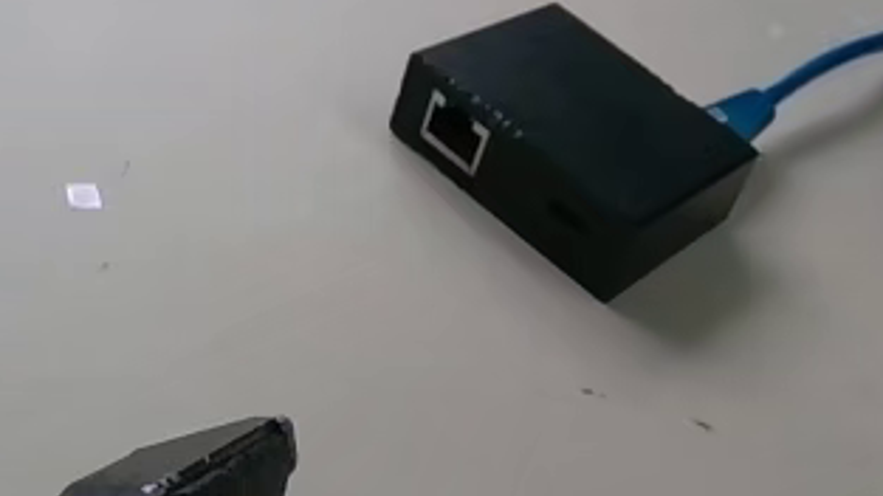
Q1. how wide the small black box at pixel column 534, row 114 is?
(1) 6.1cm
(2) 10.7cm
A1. 1

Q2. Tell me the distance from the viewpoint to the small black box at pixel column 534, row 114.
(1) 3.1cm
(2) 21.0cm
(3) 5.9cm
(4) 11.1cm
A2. 2

